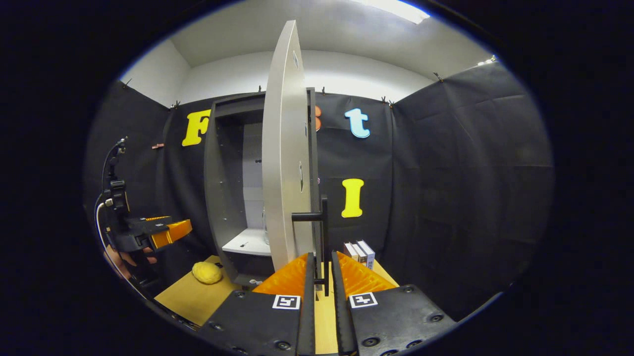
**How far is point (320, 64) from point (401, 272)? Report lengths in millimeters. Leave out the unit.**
1744

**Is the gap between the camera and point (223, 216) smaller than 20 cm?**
No

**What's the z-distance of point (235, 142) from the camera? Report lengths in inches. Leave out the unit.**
23.4

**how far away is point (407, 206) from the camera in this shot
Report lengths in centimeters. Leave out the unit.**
80.2

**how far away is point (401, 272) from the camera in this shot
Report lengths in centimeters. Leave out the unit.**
73.8

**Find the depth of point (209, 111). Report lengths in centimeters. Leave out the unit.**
72.9

